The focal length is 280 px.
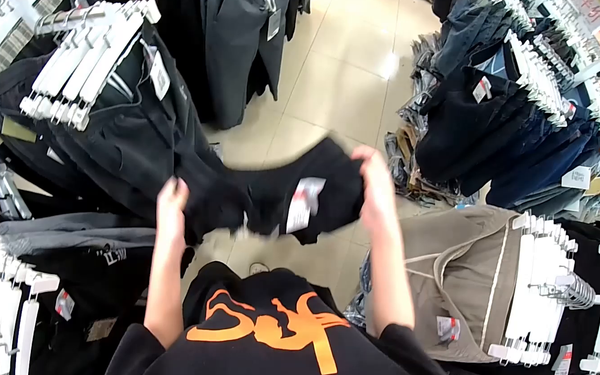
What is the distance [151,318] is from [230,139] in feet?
4.48

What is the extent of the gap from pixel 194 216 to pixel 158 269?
9.1 cm

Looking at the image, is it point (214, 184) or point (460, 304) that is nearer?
point (214, 184)

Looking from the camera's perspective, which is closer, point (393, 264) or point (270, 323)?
point (270, 323)

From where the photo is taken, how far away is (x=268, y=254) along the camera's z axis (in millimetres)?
1426

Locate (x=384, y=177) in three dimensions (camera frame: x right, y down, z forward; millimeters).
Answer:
(124, -16, 394)

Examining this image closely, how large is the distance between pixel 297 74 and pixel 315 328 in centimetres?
167.2

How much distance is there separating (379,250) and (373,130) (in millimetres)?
1399

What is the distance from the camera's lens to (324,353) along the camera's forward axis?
0.24m

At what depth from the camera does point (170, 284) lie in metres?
0.34

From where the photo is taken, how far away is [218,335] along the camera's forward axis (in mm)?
247

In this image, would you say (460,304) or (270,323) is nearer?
(270,323)

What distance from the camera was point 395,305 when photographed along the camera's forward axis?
38.3cm

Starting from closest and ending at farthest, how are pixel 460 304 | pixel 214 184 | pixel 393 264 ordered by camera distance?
pixel 214 184, pixel 393 264, pixel 460 304

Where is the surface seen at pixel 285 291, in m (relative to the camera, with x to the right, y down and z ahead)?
(-0.025, 0.181, 0.461)

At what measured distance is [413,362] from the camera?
0.884ft

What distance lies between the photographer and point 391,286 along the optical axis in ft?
1.26

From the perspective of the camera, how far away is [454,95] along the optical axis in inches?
33.29

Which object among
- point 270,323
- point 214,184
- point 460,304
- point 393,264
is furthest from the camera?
point 460,304

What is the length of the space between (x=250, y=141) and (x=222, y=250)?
2.124 feet

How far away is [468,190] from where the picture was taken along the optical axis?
3.506ft

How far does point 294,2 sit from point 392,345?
1.70 meters

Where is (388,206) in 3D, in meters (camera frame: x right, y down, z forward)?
(0.127, 0.024, 0.380)
